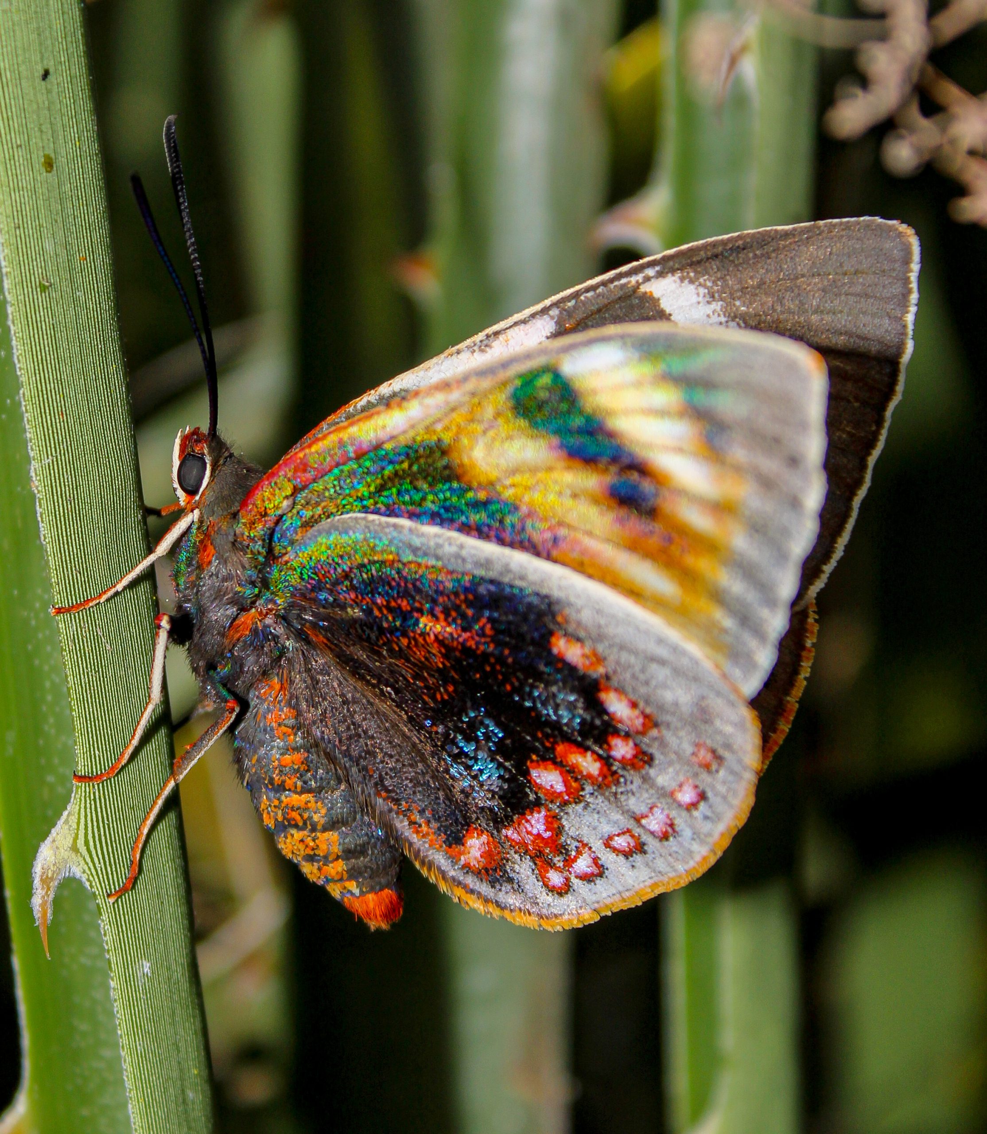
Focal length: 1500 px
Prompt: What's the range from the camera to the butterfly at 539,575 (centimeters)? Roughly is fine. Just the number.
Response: 9

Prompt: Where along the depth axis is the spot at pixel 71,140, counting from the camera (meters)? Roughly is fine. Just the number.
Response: 0.08

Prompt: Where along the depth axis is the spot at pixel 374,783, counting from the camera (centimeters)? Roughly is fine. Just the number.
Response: 10

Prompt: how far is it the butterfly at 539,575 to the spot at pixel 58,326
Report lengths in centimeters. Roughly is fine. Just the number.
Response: 3

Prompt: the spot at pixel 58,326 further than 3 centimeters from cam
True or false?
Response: True.

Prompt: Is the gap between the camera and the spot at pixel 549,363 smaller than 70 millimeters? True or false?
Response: False.

